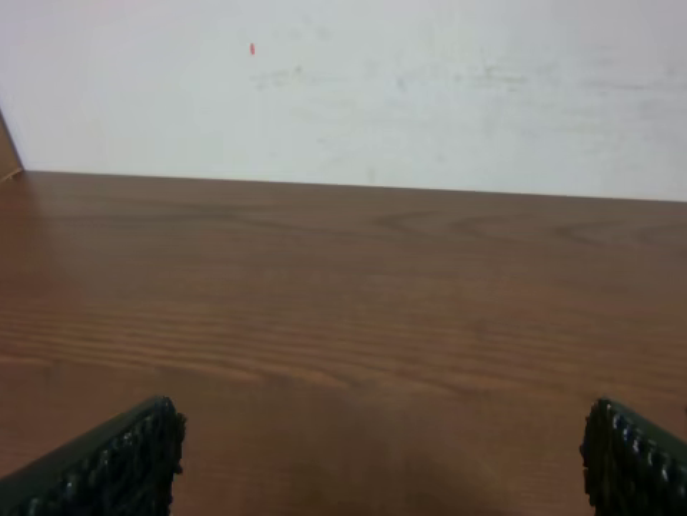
The spot at pixel [62, 224] is at a depth of 54.9cm.
From the viewpoint of this photo, the spot at pixel [56, 113] is 64.4cm away.
The spot at pixel [683, 308] is at a depth of 37.8cm.
In this image, the depth of the spot at pixel [664, 336] is roughly 35.1cm.
Looking through the camera, the spot at pixel [256, 338] is about 37.0cm away.
In the depth comparison of the spot at pixel [321, 397] and the spot at pixel [464, 187], the closer one is the spot at pixel [321, 397].
